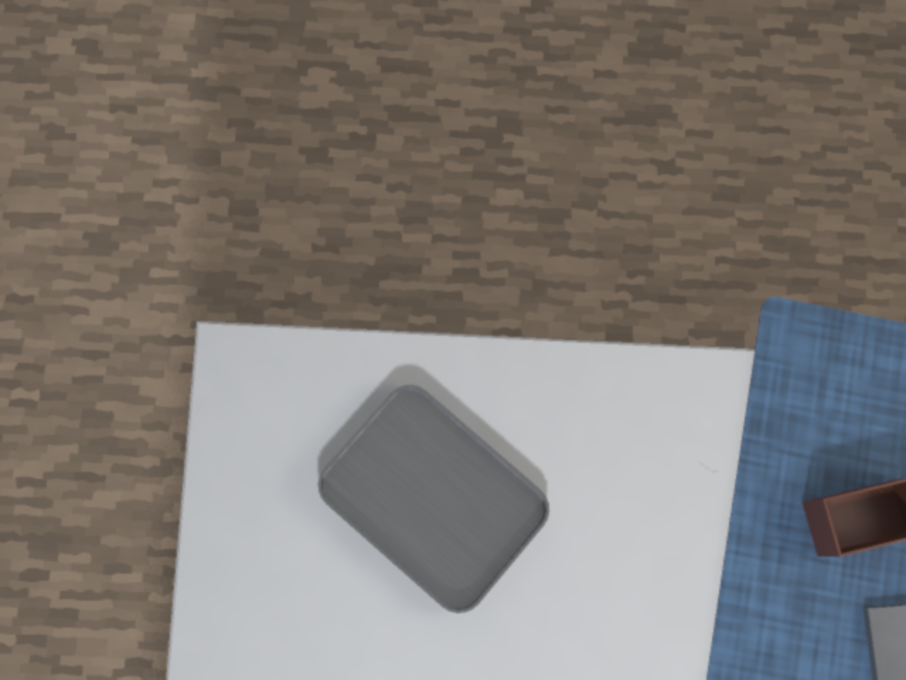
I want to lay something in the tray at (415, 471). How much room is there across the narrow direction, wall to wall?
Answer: 95 millimetres
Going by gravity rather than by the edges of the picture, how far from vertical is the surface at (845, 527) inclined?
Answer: 90 degrees
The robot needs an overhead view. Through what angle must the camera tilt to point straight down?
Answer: 11 degrees
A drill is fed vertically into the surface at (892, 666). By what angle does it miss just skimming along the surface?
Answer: 90 degrees
